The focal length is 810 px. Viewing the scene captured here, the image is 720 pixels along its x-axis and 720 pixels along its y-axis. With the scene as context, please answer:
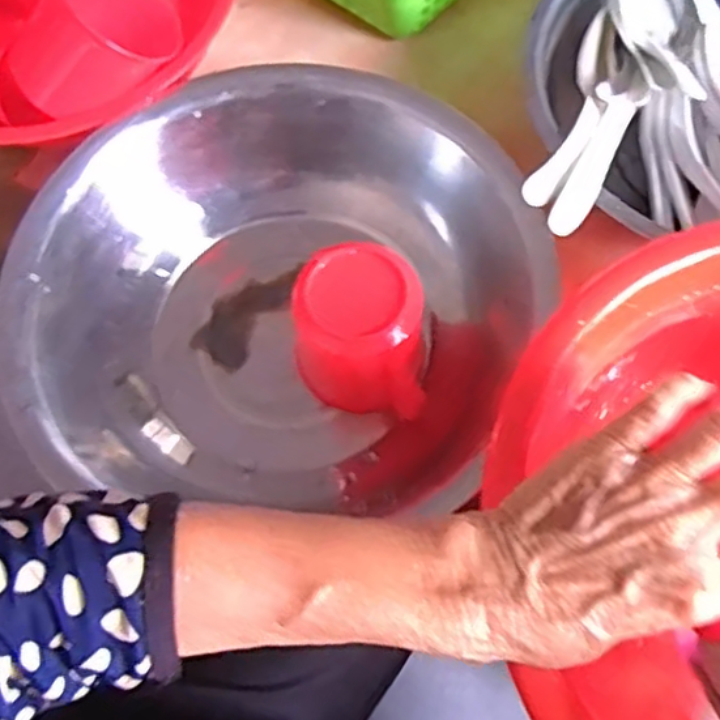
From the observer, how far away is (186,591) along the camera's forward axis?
0.941ft

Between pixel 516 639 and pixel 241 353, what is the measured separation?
251 mm

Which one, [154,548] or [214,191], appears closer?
[154,548]

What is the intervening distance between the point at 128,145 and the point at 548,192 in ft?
0.780

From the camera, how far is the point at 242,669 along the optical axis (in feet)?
1.782

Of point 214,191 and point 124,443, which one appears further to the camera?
point 214,191

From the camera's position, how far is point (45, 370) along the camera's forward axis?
1.371 feet

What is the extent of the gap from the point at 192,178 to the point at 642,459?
12.51 inches

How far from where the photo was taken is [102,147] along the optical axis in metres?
0.457

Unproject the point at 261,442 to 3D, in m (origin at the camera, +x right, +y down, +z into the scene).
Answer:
(-0.055, 0.045, 0.457)

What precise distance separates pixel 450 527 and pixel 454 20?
16.51 inches

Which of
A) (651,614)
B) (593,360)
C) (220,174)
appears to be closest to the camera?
(651,614)

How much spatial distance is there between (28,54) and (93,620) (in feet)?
1.085

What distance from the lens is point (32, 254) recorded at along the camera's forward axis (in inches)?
17.18

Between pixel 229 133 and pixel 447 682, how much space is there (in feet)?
2.007

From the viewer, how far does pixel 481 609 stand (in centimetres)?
28.9

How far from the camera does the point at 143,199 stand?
0.482 meters

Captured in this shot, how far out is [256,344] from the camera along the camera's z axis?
484 mm

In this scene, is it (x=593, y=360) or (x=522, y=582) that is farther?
(x=593, y=360)

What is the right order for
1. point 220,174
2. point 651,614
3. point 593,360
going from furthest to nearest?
point 220,174
point 593,360
point 651,614

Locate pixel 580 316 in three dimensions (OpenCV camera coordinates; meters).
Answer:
(0.103, -0.021, 0.378)

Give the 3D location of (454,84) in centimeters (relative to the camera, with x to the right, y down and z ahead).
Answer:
(7.0, -20.6, 59.6)

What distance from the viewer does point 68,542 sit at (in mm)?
284
